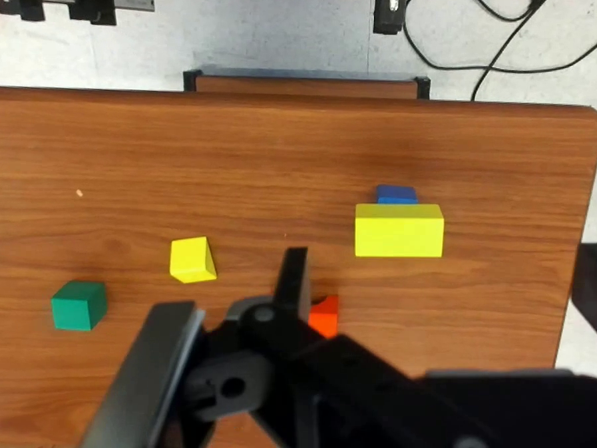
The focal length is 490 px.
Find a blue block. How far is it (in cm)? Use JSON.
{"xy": [392, 194], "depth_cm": 36.8}
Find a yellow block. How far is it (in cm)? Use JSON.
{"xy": [398, 229], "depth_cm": 32.6}
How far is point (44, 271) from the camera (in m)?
0.42
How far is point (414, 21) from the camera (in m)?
1.03
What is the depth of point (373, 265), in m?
0.41
